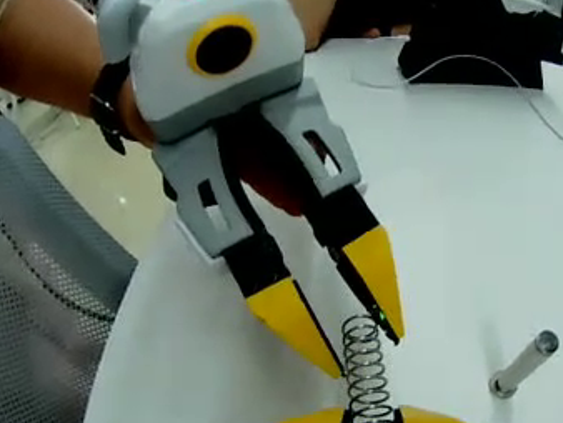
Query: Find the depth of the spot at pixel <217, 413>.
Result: About 169 millimetres
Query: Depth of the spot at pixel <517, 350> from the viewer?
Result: About 160 millimetres
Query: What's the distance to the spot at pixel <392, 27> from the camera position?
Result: About 610 millimetres
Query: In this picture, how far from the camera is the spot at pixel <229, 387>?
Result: About 180 millimetres
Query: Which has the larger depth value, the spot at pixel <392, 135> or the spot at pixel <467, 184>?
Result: The spot at pixel <392, 135>
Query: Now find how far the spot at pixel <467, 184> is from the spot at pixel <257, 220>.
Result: About 210 millimetres
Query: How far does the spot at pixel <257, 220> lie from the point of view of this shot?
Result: About 149 millimetres
